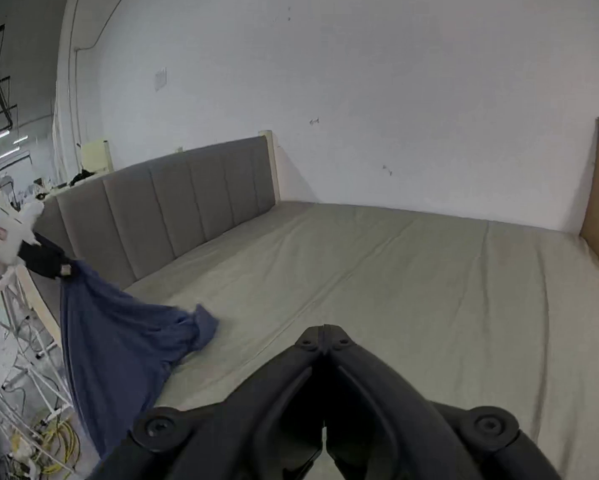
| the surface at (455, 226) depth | 741mm. |
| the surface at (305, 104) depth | 993mm. |
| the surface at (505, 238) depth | 602mm. |
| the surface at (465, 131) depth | 685mm. |
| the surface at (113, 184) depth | 581mm. |
